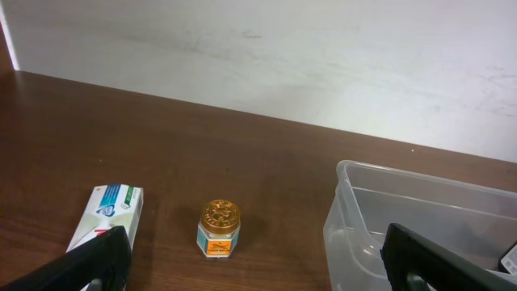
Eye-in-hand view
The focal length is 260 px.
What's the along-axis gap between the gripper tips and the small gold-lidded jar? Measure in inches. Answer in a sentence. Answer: Looking down the gripper's axis, the fingertips are behind the small gold-lidded jar by 5.0 in.
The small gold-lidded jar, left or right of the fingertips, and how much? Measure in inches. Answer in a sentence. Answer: Measured sideways from the fingers, the position of the small gold-lidded jar is 1.5 in to the left.
